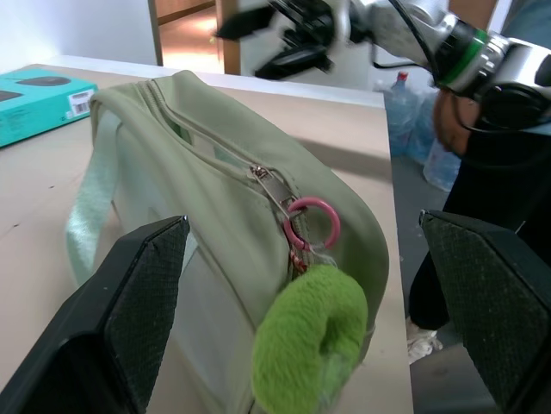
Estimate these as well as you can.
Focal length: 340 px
In three-dimensional space, how far apart are point (479,335) and point (303,312)? A rough figure will do.
=> approx. 4 centimetres
Which object has the greater depth, point (63,47) or point (151,312)?
=> point (63,47)
what depth is point (303,312) at
A rough figure will do.
=> approx. 10 centimetres
